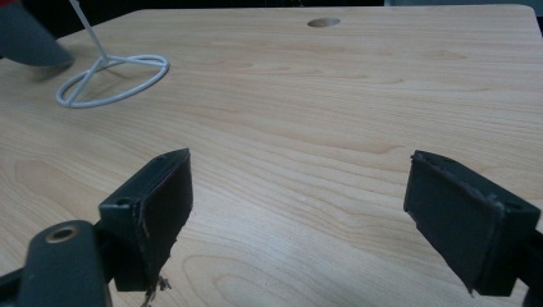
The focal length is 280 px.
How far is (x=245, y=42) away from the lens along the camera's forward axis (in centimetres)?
39.7

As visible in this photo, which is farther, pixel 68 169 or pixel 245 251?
pixel 68 169

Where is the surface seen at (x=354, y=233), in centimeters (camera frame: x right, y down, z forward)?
(4.3, 4.1, 14.3)

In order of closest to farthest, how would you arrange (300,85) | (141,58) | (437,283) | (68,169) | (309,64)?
1. (437,283)
2. (68,169)
3. (300,85)
4. (309,64)
5. (141,58)

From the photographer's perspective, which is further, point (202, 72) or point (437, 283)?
point (202, 72)

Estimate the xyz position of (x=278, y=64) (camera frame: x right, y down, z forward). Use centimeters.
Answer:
(0.9, -10.3, 32.0)

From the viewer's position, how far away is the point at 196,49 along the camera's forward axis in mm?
404

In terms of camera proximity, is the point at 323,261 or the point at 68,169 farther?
the point at 68,169

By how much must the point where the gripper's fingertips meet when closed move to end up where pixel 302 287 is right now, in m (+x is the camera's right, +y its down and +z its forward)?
(0.006, 0.052, 0.014)

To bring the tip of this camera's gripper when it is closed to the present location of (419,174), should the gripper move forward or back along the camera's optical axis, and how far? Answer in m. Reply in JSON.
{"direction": "back", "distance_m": 0.022}

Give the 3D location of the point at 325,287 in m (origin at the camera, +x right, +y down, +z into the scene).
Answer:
(0.025, 0.060, 0.124)

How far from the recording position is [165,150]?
0.222 meters

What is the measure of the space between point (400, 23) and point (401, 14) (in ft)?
0.146

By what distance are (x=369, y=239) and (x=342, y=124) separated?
0.333 feet

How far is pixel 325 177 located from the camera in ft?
0.577

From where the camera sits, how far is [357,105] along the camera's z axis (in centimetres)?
23.3

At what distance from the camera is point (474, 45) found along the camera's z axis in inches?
11.47

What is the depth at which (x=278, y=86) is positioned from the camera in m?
0.279

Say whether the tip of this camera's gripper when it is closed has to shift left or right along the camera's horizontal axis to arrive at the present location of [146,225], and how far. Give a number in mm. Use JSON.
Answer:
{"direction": "left", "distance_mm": 39}

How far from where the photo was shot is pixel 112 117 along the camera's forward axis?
280 millimetres

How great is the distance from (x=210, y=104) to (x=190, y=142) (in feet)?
0.199

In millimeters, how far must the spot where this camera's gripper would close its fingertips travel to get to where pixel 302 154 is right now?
84

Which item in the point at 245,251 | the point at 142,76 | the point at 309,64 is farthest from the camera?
the point at 142,76

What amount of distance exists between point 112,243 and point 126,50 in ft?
1.550

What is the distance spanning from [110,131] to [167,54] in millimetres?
194

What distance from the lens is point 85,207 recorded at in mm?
184

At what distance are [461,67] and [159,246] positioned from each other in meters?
0.298
